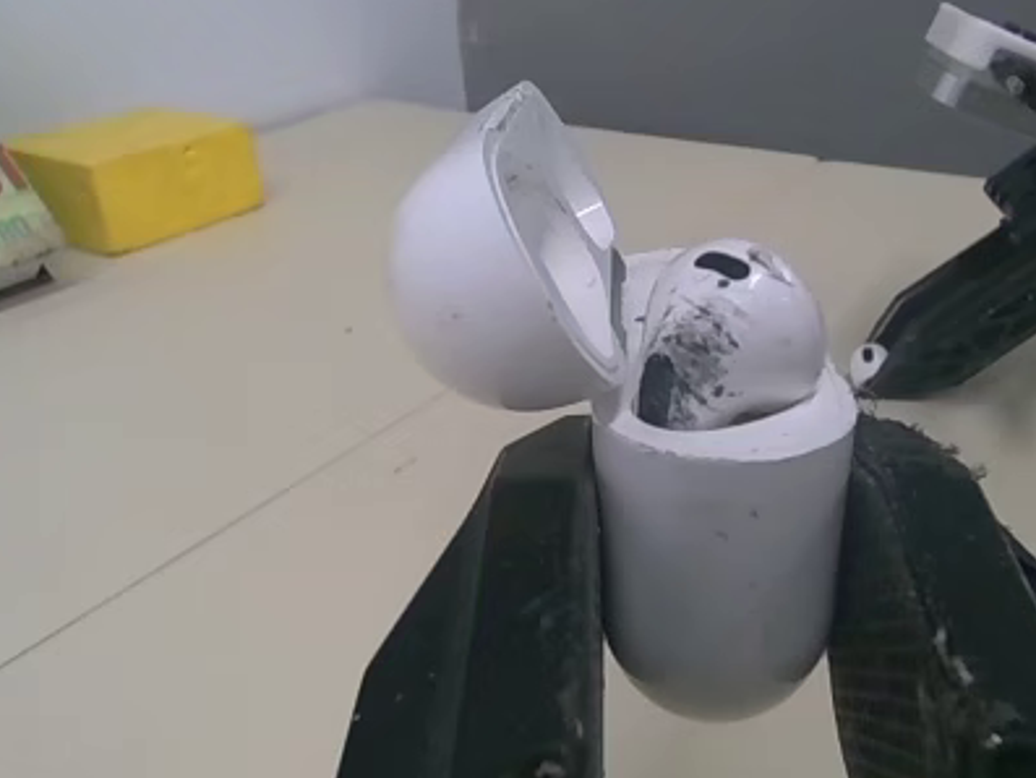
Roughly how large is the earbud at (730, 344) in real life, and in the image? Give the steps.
Actual span ~ 1.4 cm
Edges: (730, 241), (730, 424)
Span in the image = 424 - 241 = 183 px
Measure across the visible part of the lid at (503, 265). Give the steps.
Actual span ~ 2.1 cm
Edges: (451, 147), (564, 402)
Span in the image = sqrt((564 - 451)**2 + (402 - 147)**2) = 279 px
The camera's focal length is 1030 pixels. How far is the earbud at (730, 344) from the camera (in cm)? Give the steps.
Distance from the camera = focal length * actual span / span in the image = 1030 * 1.4 / 183 = 7.9 cm
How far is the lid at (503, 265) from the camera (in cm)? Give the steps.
Distance from the camera = focal length * actual span / span in the image = 1030 * 2.1 / 279 = 7.8 cm
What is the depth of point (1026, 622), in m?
0.065
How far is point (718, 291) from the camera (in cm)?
7.5
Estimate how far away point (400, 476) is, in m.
0.329
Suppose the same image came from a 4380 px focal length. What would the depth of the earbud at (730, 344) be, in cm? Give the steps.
Distance from the camera = focal length * actual span / span in the image = 4380 * 1.4 / 183 = 33.5 cm
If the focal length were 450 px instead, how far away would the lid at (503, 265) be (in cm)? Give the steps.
Distance from the camera = focal length * actual span / span in the image = 450 * 2.1 / 279 = 3.4 cm
